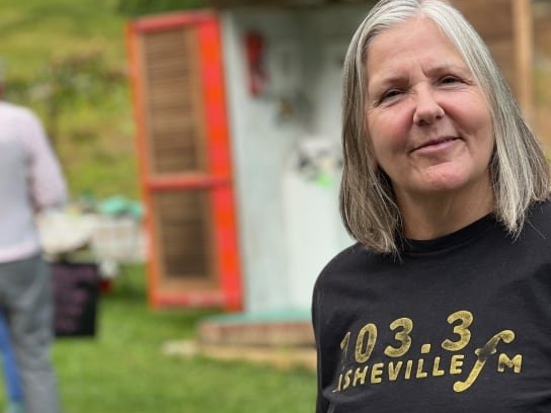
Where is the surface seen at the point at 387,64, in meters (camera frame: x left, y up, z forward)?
(-0.20, 0.26, 2.25)

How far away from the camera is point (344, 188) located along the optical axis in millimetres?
2519

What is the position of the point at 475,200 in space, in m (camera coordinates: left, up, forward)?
(-0.36, 0.01, 2.24)

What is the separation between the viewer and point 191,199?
30.0 ft

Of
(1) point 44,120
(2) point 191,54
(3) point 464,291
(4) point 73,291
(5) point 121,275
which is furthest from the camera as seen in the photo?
(1) point 44,120

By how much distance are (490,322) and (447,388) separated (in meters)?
0.13

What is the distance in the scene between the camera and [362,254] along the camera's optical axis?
241 cm

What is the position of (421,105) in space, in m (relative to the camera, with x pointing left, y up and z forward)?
(-0.26, 0.18, 2.20)

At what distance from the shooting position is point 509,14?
23.6ft

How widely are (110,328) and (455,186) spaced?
26.9ft

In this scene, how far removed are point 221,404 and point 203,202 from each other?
2.10 meters

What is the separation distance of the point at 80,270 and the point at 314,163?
307 cm

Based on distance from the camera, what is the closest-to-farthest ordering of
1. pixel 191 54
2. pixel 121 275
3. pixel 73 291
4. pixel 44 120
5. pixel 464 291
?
1. pixel 464 291
2. pixel 73 291
3. pixel 191 54
4. pixel 121 275
5. pixel 44 120

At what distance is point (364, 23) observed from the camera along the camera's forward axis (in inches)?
91.4

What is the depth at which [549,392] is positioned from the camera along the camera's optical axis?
6.72 feet

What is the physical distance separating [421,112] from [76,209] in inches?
412

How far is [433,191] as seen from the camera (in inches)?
88.2

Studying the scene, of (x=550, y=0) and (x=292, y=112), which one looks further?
(x=550, y=0)

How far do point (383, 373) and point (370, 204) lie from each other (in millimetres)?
369

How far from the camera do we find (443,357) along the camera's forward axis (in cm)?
215

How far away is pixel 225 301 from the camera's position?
9091 mm

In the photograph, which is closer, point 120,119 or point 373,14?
point 373,14

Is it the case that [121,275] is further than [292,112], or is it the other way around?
[121,275]
